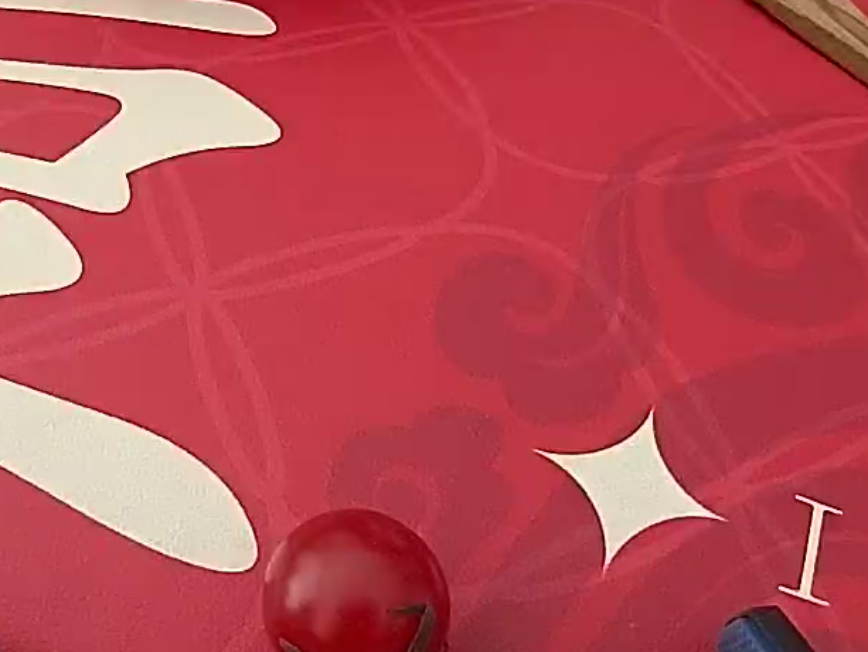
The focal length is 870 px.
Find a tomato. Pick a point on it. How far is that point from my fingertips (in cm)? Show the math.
Where the fingertips would meet: pixel (359, 602), depth ~ 12.9 cm
Tomato: pixel (356, 607), depth ~ 10.0 cm
Ahead = object depth - fingertip depth = 10.0 - 12.9 = -2.9 cm
Right of the fingertips ~ -0.1 cm
Down from the fingertips ~ -0.8 cm
Distance = sqrt(ahead**2 + right**2 + down**2) = sqrt((-2.9)**2 + (-0.1)**2 + (-0.8)**2) = 3.0 cm
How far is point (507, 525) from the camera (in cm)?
12.7
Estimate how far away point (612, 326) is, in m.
0.15
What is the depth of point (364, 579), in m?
0.10
